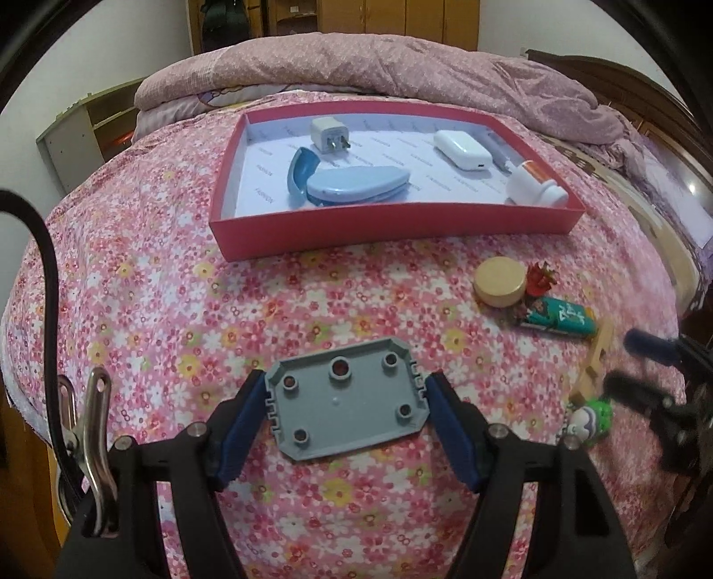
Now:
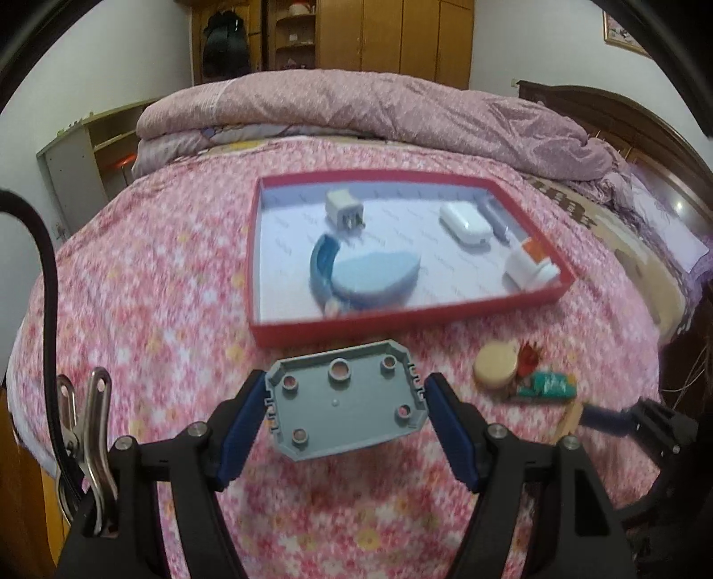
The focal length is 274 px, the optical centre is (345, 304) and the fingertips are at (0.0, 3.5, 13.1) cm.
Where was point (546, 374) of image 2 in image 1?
[560, 302]
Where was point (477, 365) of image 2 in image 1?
[478, 281]
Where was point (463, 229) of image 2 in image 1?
[459, 153]
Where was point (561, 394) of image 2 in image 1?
[579, 327]
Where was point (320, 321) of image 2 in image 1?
[288, 212]
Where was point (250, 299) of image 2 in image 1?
[217, 204]
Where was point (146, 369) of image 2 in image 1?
[114, 291]
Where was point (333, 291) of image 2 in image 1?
[309, 195]
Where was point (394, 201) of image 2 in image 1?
[385, 132]
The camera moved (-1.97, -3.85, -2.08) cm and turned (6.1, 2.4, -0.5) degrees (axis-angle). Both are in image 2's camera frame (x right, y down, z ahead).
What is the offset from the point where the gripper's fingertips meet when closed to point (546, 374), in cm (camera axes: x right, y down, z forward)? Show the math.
In image 1: (560, 302)
Lens distortion: too large to triangulate
Depth ≈ 16.1 cm
Right of the camera ≈ 15.2 cm
Down from the camera ≈ 5.3 cm
Offset = (right, down, depth) − fingertips = (15.2, 5.3, 16.1) − (0.0, 3.5, 13.1) = (15.2, 1.8, 3.0) cm
Is that point where the fingertips would close? no
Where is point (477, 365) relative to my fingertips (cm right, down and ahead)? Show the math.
In image 1: (478, 281)
Lens distortion: too large to triangulate
Depth ≈ 16.3 cm
Right of the camera ≈ 8.8 cm
Down from the camera ≈ 4.0 cm
Offset = (right, down, depth) − fingertips = (8.8, 4.0, 16.3) − (0.0, 3.5, 13.1) = (8.8, 0.5, 3.2) cm
Is that point where the fingertips would close? no
